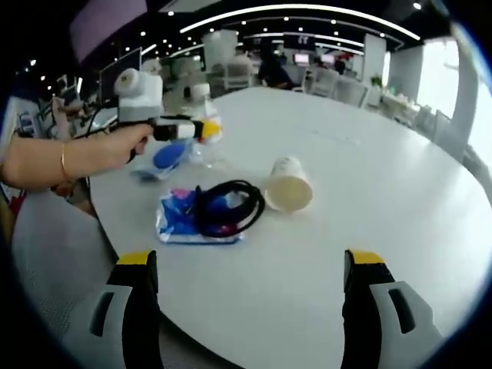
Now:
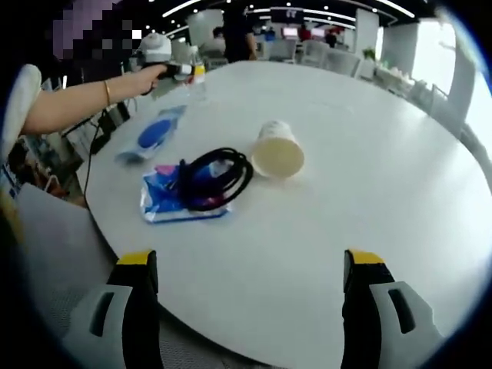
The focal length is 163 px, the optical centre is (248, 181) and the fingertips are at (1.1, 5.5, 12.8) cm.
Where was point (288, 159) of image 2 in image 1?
[298, 196]
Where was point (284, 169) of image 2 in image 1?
[294, 204]
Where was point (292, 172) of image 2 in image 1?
[301, 206]
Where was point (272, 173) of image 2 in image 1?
[283, 207]
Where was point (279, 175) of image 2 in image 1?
[289, 209]
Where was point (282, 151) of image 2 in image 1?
[293, 188]
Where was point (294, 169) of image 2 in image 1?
[303, 204]
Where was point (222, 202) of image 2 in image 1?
[236, 231]
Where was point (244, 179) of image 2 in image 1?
[257, 211]
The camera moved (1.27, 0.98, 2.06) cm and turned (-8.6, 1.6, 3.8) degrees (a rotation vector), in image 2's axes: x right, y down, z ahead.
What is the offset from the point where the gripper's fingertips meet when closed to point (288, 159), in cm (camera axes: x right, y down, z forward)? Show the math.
Same point in image 1: (298, 196)
Lens distortion: small
Corrected for the turn = (298, 196) rotated by (8.6, -1.6, -3.8) degrees = (293, 168)
Disparity in y = 168 − 159 = 9 px, too small to triangulate
Estimated depth ≈ 20.9 cm
Right of the camera = (x − centre x) × depth / focal length = (288 − 248) × 20.9 / 163 = 5.1 cm
Down from the camera = (y − centre y) × depth / focal length = (159 − 181) × 20.9 / 163 = -2.8 cm
Offset = (right, down, depth) − fingertips = (5.1, -2.8, 20.9) − (1.1, 5.5, 12.8) = (4.0, -8.3, 8.1) cm
Between the fingers? no
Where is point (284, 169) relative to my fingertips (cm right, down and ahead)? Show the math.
Same point in image 1: (294, 204)
Lens distortion: small
Corrected for the turn = (294, 204) rotated by (8.6, -1.6, -3.8) degrees = (289, 176)
Disparity in y = 176 − 169 = 7 px, too small to triangulate
Estimated depth ≈ 22.1 cm
Right of the camera = (x − centre x) × depth / focal length = (284 − 248) × 22.1 / 163 = 4.9 cm
Down from the camera = (y − centre y) × depth / focal length = (169 − 181) × 22.1 / 163 = -1.6 cm
Offset = (right, down, depth) − fingertips = (4.9, -1.6, 22.1) − (1.1, 5.5, 12.8) = (3.8, -7.1, 9.3) cm
Between the fingers? no
